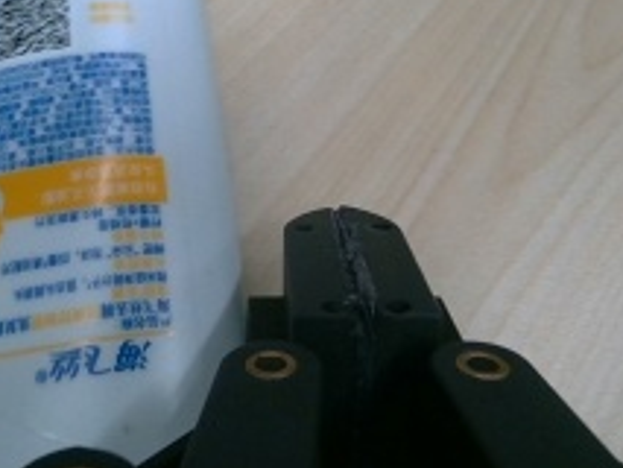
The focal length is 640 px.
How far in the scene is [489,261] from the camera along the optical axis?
0.136 meters

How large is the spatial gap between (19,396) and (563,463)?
70 mm

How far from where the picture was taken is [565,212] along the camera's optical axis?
0.469 feet

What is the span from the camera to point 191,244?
0.098 metres

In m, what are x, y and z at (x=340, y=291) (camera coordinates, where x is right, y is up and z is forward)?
(0.004, -0.007, 0.083)

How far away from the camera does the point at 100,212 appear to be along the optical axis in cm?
9.2

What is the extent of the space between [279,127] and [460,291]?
0.171ft

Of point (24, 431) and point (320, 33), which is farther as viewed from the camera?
point (320, 33)

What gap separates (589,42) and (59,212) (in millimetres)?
135

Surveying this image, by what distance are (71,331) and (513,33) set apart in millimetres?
126

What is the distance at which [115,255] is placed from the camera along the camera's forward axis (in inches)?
3.61

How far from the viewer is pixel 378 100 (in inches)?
5.73

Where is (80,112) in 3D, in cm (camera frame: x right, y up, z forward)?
(-3.6, 1.9, 9.5)

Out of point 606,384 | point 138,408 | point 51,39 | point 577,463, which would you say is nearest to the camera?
point 577,463

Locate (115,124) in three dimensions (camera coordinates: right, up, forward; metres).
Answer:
(-0.030, 0.017, 0.096)

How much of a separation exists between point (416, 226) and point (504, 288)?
2.2 centimetres

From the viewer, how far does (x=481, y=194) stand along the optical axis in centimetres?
14.1

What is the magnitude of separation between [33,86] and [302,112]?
6.2cm

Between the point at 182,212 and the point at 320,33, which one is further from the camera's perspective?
the point at 320,33

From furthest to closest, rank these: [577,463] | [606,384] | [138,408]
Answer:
[606,384] → [138,408] → [577,463]

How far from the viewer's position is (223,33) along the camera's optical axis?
0.478 ft

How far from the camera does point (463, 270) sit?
0.135 meters

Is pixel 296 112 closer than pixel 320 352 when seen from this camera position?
No
